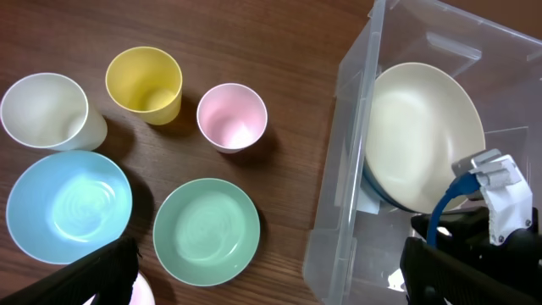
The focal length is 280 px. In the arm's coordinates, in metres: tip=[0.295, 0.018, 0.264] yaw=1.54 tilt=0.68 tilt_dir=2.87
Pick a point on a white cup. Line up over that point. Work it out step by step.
White cup: at (52, 119)
Spot straight below the gripper: (230, 220)
Error right in the image ≈ -0.213 m
Error up in the image ≈ 0.114 m
Image right, in the arm's axes = (cos(yaw), sin(yaw)) = (cos(1.54), sin(1.54)) = (0.031, 1.000)
Image up, in the arm's axes = (-sin(yaw), cos(yaw)) = (-1.000, 0.031)
Move = error right × image right + error up × image up = -0.213 × (0.031, 1.000) + 0.114 × (-1.000, 0.031) = (-0.121, -0.209) m
Target = tip + move = (0.295, 0.018) + (-0.121, -0.209) = (0.174, -0.191) m
Length of the move = √((-0.121)² + (-0.209)²) = 0.241 m
Lined up already (within 0.02 m)? 0.241 ≥ 0.02, so no
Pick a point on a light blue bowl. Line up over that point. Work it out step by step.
Light blue bowl: at (69, 212)
Spot straight below the gripper: (230, 220)
Error right in the image ≈ -0.192 m
Error up in the image ≈ 0.009 m
Image right, in the arm's axes = (cos(yaw), sin(yaw)) = (cos(1.54), sin(1.54)) = (0.031, 1.000)
Image up, in the arm's axes = (-sin(yaw), cos(yaw)) = (-1.000, 0.031)
Move = error right × image right + error up × image up = -0.192 × (0.031, 1.000) + 0.009 × (-1.000, 0.031) = (-0.015, -0.192) m
Target = tip + move = (0.295, 0.018) + (-0.015, -0.192) = (0.280, -0.174) m
Length of the move = √((-0.015)² + (-0.192)²) = 0.193 m
Lined up already (within 0.02 m)? 0.193 ≥ 0.02, so no
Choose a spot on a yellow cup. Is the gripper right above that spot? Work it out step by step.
Yellow cup: at (144, 75)
Spot straight below the gripper: (230, 220)
Error right in the image ≈ -0.114 m
Error up in the image ≈ 0.175 m
Image right, in the arm's axes = (cos(yaw), sin(yaw)) = (cos(1.54), sin(1.54)) = (0.031, 1.000)
Image up, in the arm's axes = (-sin(yaw), cos(yaw)) = (-1.000, 0.031)
Move = error right × image right + error up × image up = -0.114 × (0.031, 1.000) + 0.175 × (-1.000, 0.031) = (-0.179, -0.109) m
Target = tip + move = (0.295, 0.018) + (-0.179, -0.109) = (0.116, -0.091) m
Length of the move = √((-0.179)² + (-0.109)²) = 0.210 m
Lined up (within 0.02 m)? 0.210 ≥ 0.02, so no
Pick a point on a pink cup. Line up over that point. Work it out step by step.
Pink cup: at (232, 111)
Spot straight below the gripper: (230, 220)
Error right in the image ≈ -0.004 m
Error up in the image ≈ 0.143 m
Image right, in the arm's axes = (cos(yaw), sin(yaw)) = (cos(1.54), sin(1.54)) = (0.031, 1.000)
Image up, in the arm's axes = (-sin(yaw), cos(yaw)) = (-1.000, 0.031)
Move = error right × image right + error up × image up = -0.004 × (0.031, 1.000) + 0.143 × (-1.000, 0.031) = (-0.143, 0.000) m
Target = tip + move = (0.295, 0.018) + (-0.143, 0.000) = (0.152, 0.018) m
Length of the move = √((-0.143)² + 0.000²) = 0.143 m
Lined up already (within 0.02 m)? 0.143 ≥ 0.02, so no
